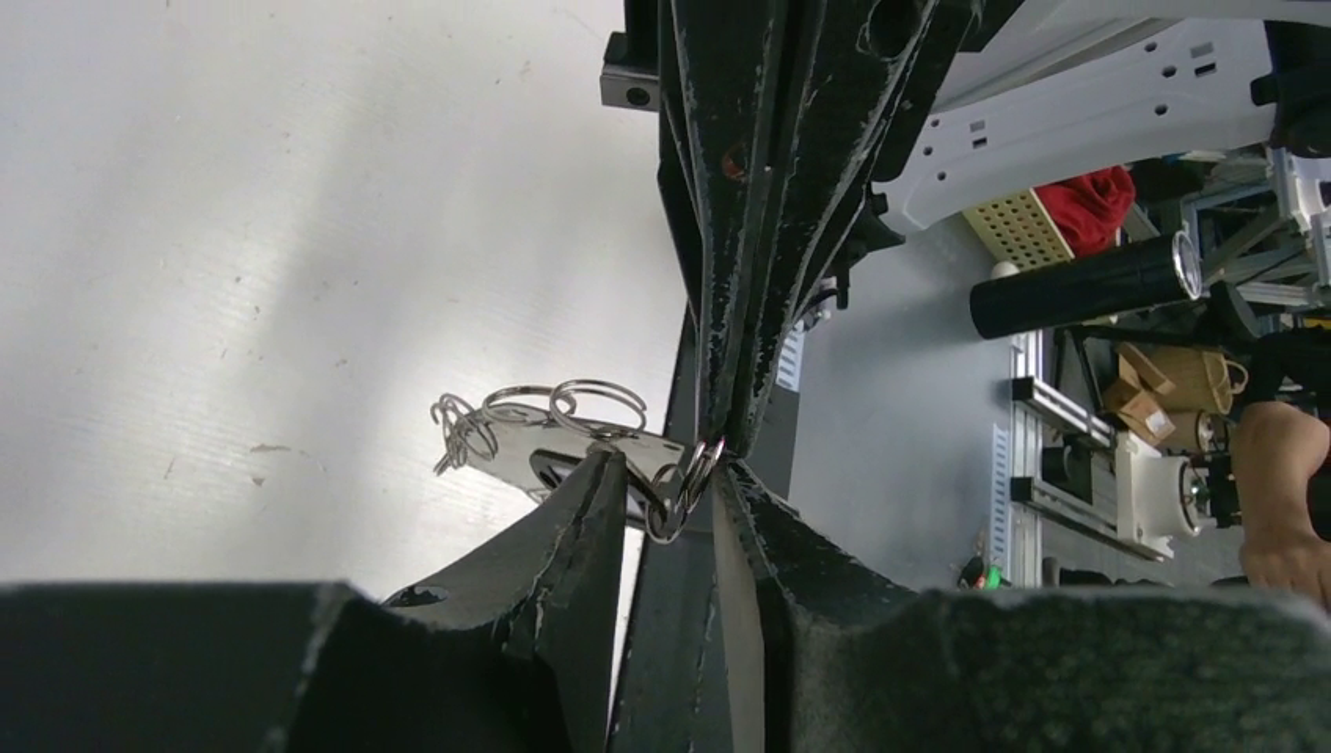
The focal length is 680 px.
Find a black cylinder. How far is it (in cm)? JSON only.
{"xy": [1143, 275], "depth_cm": 66.5}
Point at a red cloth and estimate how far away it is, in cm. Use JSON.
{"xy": [1088, 203], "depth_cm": 86.0}
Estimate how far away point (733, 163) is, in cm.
12.1
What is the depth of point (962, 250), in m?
0.807
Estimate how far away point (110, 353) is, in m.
0.301
